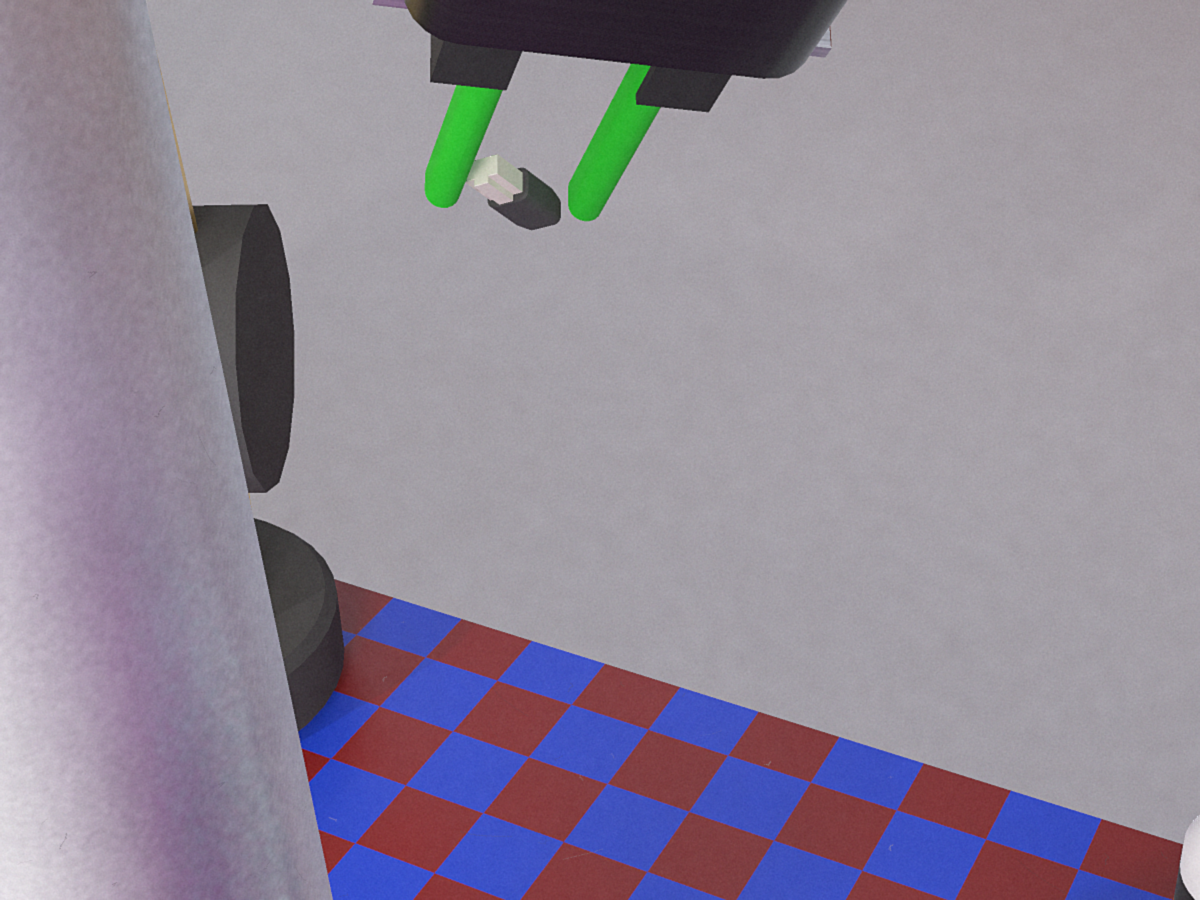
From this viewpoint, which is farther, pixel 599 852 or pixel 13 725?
pixel 599 852

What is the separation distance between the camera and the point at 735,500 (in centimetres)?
208.3

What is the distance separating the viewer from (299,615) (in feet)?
2.382

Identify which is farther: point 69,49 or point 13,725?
point 13,725

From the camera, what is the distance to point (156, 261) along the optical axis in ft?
0.488

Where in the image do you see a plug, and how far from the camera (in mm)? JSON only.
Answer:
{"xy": [515, 193], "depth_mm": 610}

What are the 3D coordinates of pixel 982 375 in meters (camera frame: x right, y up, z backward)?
(0.440, 0.086, -2.278)

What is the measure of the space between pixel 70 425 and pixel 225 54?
3.154 meters

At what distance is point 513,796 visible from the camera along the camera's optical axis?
69.3 centimetres

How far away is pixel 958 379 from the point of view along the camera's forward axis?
227.2cm

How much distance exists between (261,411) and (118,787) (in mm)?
502

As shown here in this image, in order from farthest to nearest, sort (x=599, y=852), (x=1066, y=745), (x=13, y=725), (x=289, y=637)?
(x=1066, y=745), (x=289, y=637), (x=599, y=852), (x=13, y=725)

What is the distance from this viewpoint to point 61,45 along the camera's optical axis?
132 mm

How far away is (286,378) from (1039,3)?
277.3 cm

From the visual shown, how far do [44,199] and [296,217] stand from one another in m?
2.589

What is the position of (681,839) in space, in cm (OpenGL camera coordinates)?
(2.8, -13.2, -67.2)

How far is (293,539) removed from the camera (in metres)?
0.766

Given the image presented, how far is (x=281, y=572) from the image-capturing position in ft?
2.456
